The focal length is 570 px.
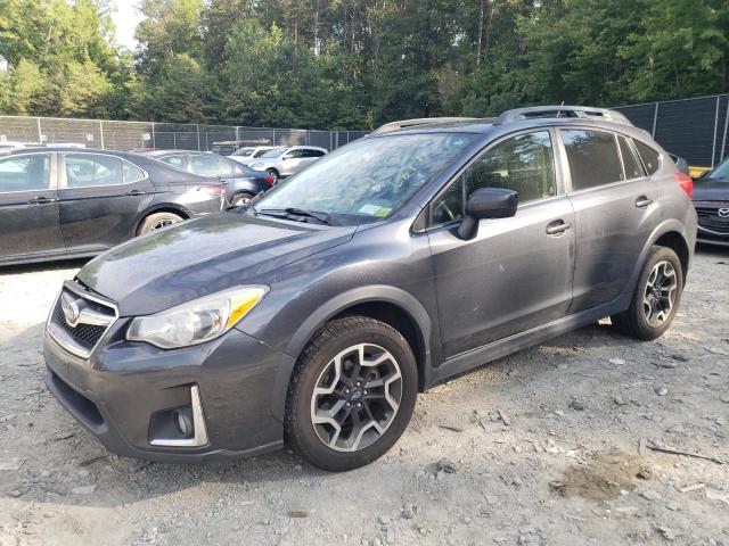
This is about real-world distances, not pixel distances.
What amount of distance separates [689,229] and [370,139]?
2.63 m

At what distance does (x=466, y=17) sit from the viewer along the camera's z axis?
4369 cm

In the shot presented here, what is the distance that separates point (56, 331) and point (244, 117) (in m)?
48.4

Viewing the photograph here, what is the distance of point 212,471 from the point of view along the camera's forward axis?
108 inches

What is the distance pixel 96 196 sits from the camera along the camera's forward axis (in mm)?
6727

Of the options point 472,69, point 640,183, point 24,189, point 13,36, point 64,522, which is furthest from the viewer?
point 13,36

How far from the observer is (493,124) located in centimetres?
348

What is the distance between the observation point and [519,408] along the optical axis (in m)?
3.34

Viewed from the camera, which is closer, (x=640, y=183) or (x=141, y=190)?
(x=640, y=183)

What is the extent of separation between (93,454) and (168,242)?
1.14 metres

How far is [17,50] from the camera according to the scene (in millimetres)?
54406

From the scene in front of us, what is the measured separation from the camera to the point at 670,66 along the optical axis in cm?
2312

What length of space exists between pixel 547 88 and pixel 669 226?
29.8 m

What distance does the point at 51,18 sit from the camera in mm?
54188

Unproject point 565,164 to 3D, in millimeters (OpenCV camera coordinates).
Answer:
(1301, -704, 3695)

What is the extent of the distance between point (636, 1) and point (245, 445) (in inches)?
1173

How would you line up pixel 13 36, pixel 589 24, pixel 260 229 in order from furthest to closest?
pixel 13 36 → pixel 589 24 → pixel 260 229

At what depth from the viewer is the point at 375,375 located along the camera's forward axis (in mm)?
2752

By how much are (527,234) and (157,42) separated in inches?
2812

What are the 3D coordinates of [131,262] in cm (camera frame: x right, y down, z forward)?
(-117, -5, 286)

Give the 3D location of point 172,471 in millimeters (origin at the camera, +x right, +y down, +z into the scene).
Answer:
(-920, 953, 2736)

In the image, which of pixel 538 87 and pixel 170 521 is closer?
pixel 170 521

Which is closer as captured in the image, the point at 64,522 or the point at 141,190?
the point at 64,522
